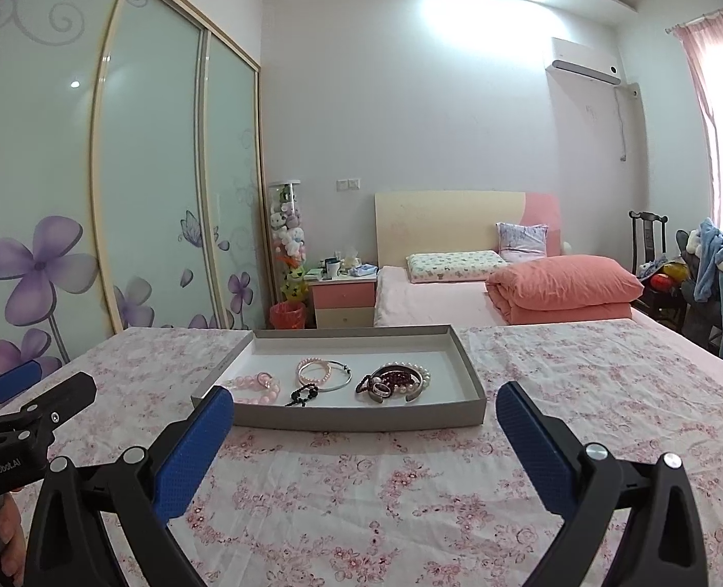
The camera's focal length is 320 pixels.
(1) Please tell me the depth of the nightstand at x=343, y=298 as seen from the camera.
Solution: 218.4 cm
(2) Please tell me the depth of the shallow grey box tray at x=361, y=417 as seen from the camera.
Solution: 29.5 cm
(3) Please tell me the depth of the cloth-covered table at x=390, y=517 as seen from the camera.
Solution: 19.8 cm
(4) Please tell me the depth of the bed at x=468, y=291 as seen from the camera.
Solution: 170.1 cm
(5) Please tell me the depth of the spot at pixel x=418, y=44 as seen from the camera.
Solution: 194.1 cm
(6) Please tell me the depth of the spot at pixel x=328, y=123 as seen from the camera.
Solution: 220.0 cm
